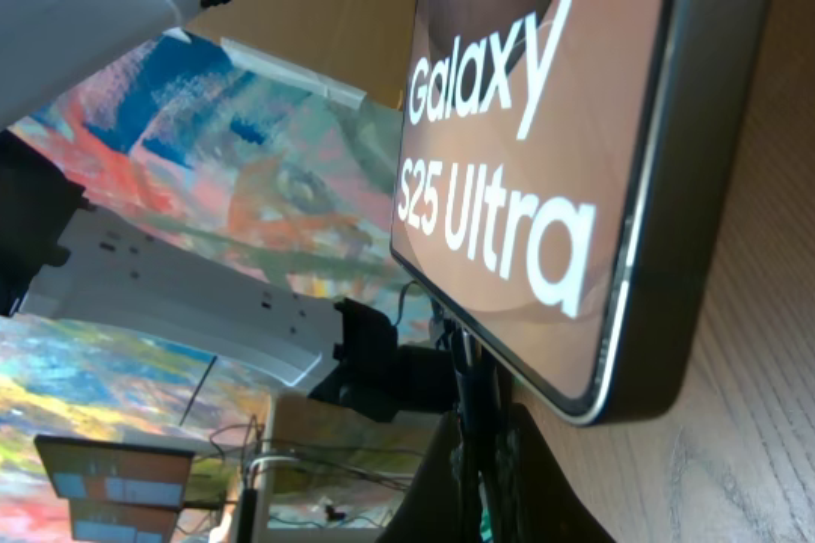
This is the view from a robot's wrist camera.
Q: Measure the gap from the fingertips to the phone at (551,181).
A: That's about 6.4 cm.
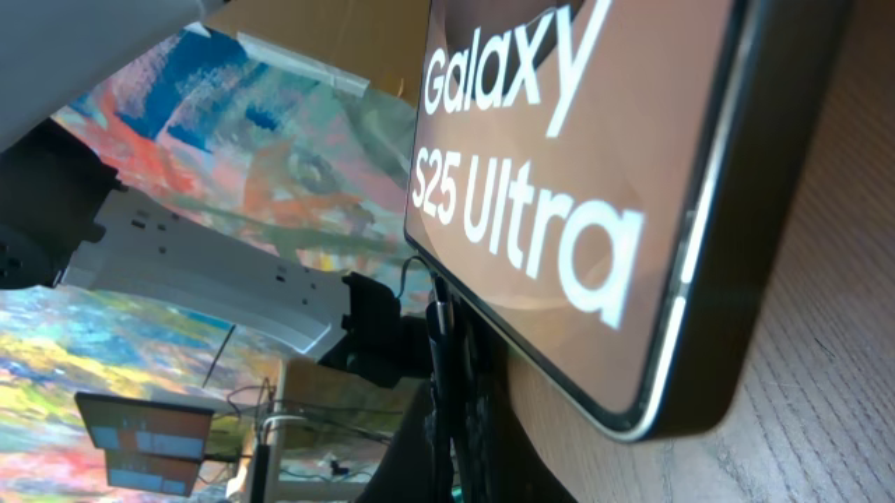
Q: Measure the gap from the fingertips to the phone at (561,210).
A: That's about 6.1 cm.
